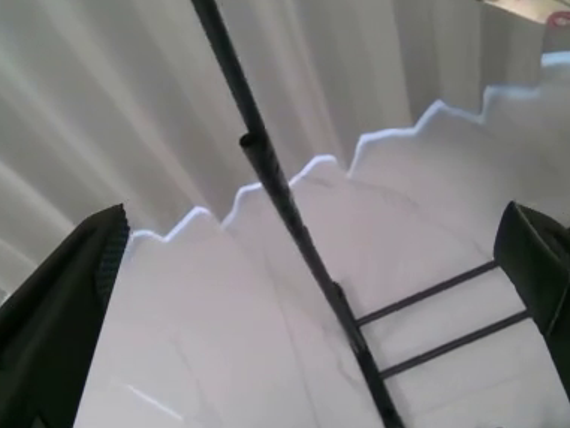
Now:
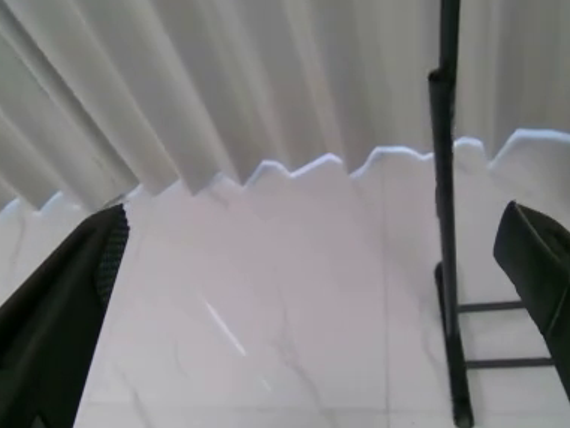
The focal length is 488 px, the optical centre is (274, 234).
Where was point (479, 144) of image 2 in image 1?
[331, 158]
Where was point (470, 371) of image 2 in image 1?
[387, 380]
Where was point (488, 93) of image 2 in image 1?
[323, 111]
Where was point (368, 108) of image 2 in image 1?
[219, 153]
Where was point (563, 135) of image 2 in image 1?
[401, 130]
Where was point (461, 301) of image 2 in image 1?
[358, 315]
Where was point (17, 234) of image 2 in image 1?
out of view
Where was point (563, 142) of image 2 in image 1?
[404, 137]
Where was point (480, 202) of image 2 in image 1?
[349, 212]
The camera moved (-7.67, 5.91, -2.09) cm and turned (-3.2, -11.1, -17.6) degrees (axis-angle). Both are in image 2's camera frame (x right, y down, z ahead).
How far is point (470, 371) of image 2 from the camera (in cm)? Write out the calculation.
Same point in image 1: (387, 380)
Lens distortion: small
Corrected for the turn = (387, 380) rotated by (3.2, 11.1, 17.6) degrees = (439, 401)
Parallax in x = 439 - 470 = -31 px
Pixels from centre = 439 - 274 = 165 px
Depth = (focal length * move right - pixels from centre * move ahead) / parallax = (488 * (-7.67) - 165 * (-2.09)) / (-31) = (-3742.96 - (-344.85)) / (-31) = -3398.11 / (-31) = 109.6 cm
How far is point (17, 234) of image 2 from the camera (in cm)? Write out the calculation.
Same point in image 1: out of view, so can't triangulate
Depth ≈ 177.3 cm
